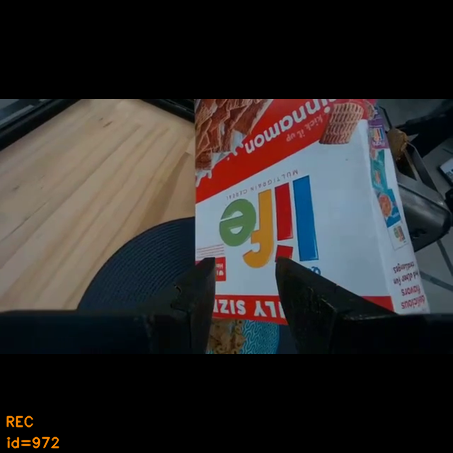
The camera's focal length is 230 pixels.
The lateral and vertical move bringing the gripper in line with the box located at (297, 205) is 4.8 centimetres right and 0.8 centimetres up.
